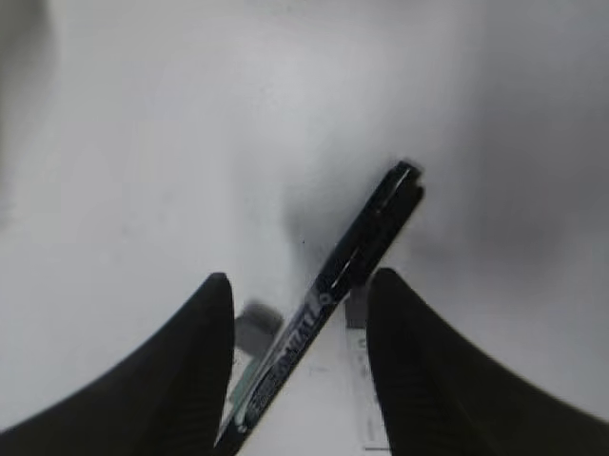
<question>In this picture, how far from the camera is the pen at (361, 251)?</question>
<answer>Somewhere near 151 millimeters.</answer>
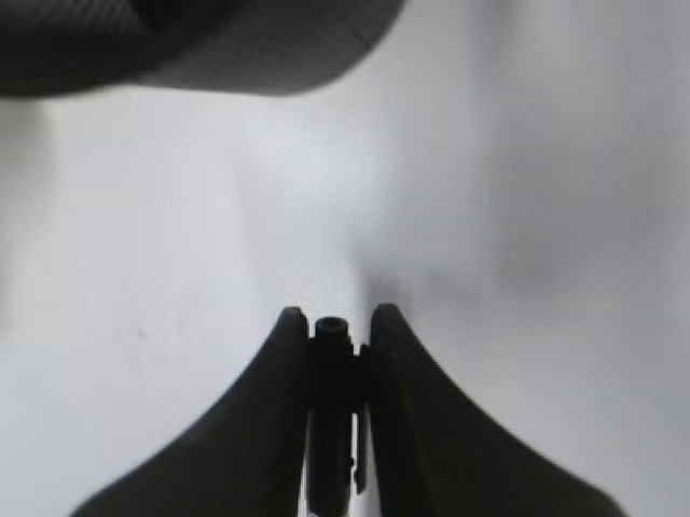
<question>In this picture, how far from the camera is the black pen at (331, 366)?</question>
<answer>Somewhere near 110 millimeters.</answer>
